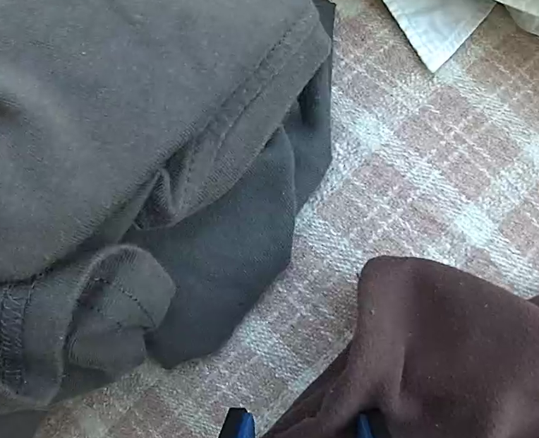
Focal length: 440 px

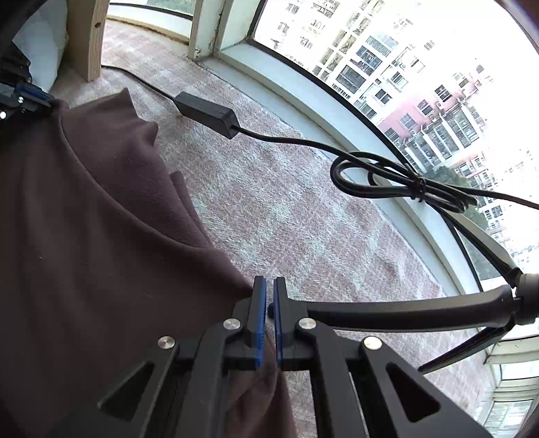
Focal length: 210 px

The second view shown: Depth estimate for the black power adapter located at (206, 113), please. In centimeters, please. 15.6 cm.
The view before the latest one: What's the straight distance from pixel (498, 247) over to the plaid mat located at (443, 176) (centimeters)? Close to 3.1 cm.
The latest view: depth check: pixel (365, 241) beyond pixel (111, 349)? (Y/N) Y.
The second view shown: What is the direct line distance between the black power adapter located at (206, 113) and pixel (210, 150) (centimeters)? Estimated: 3.4 cm.
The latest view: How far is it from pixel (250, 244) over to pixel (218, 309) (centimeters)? About 5.4 cm.
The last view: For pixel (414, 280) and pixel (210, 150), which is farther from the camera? Pixel (414, 280) is the farther one.
